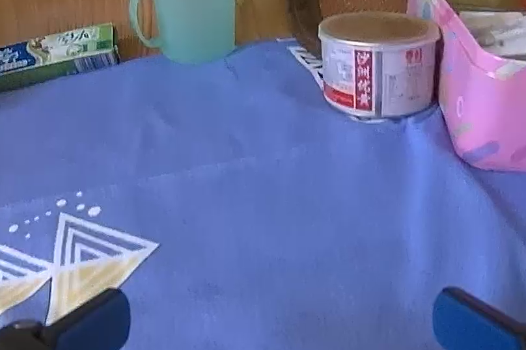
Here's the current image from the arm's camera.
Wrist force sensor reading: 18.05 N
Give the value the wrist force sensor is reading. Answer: The wrist force sensor reads 18.05 N.
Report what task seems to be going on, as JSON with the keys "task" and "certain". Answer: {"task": "unclear; the gripper is over a cloth-covered surface and is not visibly holding anything", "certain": false}
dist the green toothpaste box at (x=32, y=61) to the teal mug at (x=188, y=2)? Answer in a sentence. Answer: The direct distance between the green toothpaste box at (x=32, y=61) and the teal mug at (x=188, y=2) works out to 17.1 cm.
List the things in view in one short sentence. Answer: In view are a blue cloth with white and yellow triangle patterns, a teal mug, a white and red can, a green and white box, a pink container and two dark gripper fingers.
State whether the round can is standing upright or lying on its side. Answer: The round can is standing upright.
